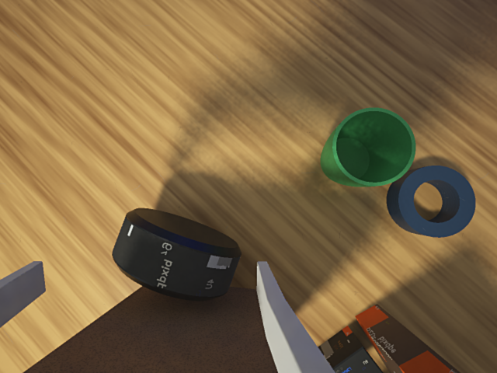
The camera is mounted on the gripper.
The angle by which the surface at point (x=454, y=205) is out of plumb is 0°.
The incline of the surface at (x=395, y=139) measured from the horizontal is 87°.
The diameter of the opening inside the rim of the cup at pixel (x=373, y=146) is 2 in.
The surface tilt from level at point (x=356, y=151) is 0°.
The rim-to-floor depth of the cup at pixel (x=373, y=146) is 2 in.
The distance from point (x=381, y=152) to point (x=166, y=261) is 7 in.
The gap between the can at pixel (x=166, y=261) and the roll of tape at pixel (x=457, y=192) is 5 in.
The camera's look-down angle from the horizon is 86°.
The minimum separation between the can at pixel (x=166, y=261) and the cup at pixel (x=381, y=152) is 3 in.
